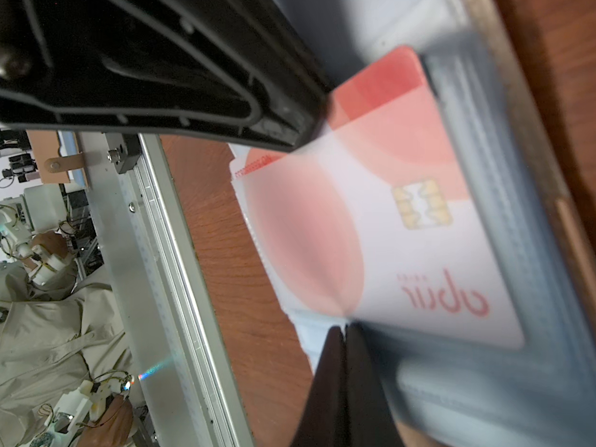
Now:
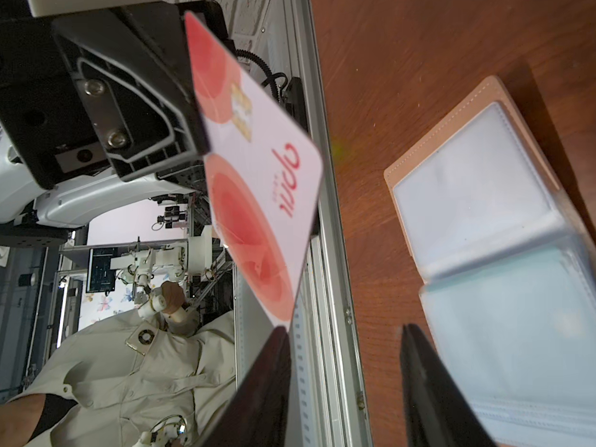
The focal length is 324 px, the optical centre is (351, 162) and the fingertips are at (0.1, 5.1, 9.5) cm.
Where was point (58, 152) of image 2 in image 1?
out of view
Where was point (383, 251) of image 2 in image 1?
[203, 160]
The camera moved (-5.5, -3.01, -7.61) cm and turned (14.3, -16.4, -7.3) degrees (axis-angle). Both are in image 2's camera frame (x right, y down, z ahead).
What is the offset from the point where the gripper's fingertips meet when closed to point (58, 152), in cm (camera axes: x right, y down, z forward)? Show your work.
Same point in image 1: out of view, so can't triangulate
Depth ≈ 15.6 cm
Right of the camera = (x - centre x) × depth / focal length = (58 - 351) × 15.6 / 324 = -14.1 cm
Down from the camera = (y - centre y) × depth / focal length = (152 - 162) × 15.6 / 324 = -0.5 cm
Offset = (right, down, depth) - fingertips = (-14.1, -0.5, 15.6) - (0.1, 5.1, 9.5) = (-14.2, -5.6, 6.1) cm
Would the fingertips close on that exact spot? no
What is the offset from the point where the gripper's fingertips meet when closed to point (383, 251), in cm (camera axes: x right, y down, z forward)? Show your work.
Same point in image 1: (203, 160)
Lens distortion: small
Without the rotation = (203, 160) rotated by (-14.3, 16.4, 7.3) degrees = (299, 227)
Disparity in x = 299 - 383 = -84 px
Pixels from centre = 299 - 351 = -52 px
Depth = (focal length × move right - pixels from centre × move ahead) / disparity = (324 × (-5.5) - (-52) × (-7.61)) / (-84) = (-1782 - 395.72) / (-84) = -2177.72 / (-84) = 25.9 cm
Right of the camera ≈ 2.6 cm
Down from the camera ≈ 6.7 cm
Offset = (right, down, depth) - fingertips = (2.6, 6.7, 25.9) - (0.1, 5.1, 9.5) = (2.5, 1.6, 16.4) cm
Would the fingertips close on that exact spot? no
